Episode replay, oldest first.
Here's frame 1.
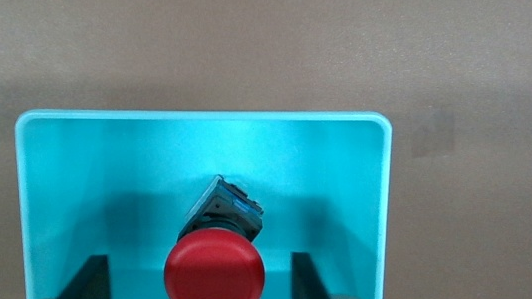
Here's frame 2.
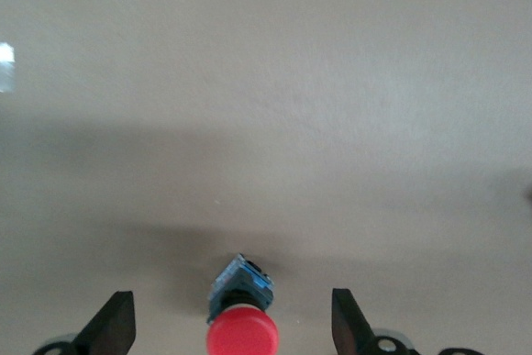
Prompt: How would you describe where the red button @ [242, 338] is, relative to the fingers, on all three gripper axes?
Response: Right: 0.2 centimeters; down: 3.8 centimeters; forward: 3.1 centimeters

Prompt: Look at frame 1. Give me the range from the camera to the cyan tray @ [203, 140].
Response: 22.9 centimeters

